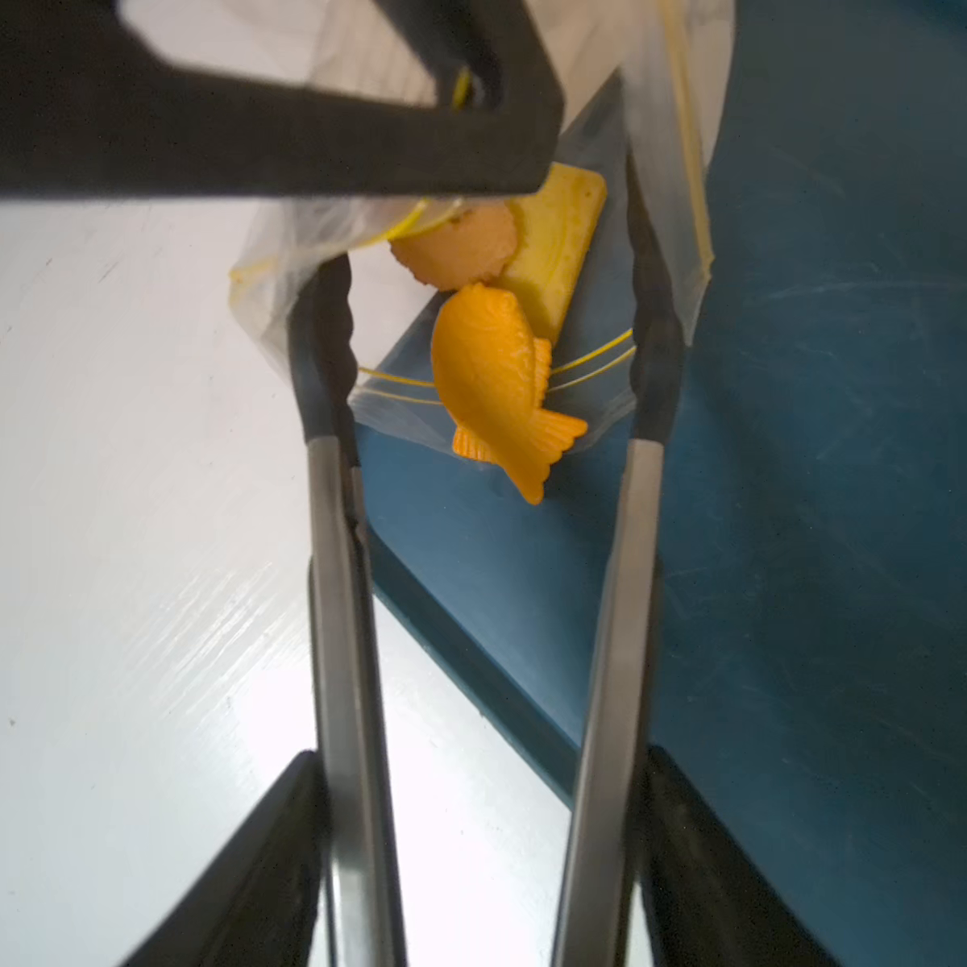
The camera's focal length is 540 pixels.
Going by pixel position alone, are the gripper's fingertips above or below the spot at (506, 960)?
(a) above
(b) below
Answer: a
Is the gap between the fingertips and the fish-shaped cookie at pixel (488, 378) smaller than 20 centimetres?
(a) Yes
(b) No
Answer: a
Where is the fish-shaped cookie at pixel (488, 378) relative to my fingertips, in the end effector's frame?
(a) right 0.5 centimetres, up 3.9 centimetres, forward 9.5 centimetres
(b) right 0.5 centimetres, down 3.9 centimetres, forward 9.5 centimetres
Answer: a
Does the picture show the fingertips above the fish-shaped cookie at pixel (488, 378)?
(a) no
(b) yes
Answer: a
